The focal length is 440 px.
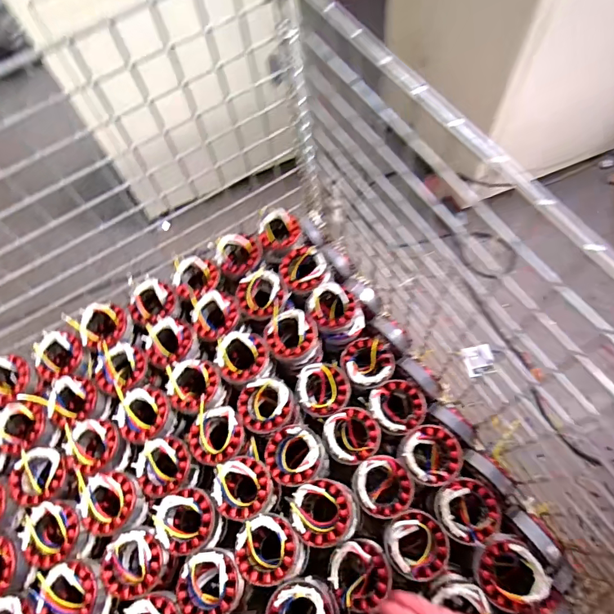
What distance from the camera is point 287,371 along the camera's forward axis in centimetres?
77.5

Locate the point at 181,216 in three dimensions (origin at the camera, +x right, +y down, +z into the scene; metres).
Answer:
(-0.213, -0.153, 0.749)

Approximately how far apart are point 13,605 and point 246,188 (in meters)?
0.70

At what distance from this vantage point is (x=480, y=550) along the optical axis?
604 mm

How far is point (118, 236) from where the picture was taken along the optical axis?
2.286ft

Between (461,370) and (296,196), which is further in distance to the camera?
(296,196)

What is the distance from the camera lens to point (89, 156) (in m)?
0.58

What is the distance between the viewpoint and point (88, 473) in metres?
0.67

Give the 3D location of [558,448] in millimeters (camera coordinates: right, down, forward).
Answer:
(279, 156, 490)

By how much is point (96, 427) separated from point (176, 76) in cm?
52.7

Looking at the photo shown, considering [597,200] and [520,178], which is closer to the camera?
[520,178]

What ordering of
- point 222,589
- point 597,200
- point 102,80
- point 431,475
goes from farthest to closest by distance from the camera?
point 597,200 > point 431,475 > point 222,589 > point 102,80

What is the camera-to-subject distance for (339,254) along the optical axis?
82.9 centimetres

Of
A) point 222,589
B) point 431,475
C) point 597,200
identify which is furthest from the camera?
point 597,200

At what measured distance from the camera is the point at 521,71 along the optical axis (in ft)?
2.88

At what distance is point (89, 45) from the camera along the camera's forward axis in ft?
1.57

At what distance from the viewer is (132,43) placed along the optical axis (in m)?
0.50

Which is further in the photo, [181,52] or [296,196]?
[296,196]

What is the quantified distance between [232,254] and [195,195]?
15.6 cm

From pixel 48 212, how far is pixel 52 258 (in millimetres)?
100

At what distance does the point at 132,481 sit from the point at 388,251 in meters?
0.51

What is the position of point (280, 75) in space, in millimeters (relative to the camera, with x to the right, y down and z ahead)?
(-38, -331, 633)

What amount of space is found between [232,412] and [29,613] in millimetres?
369
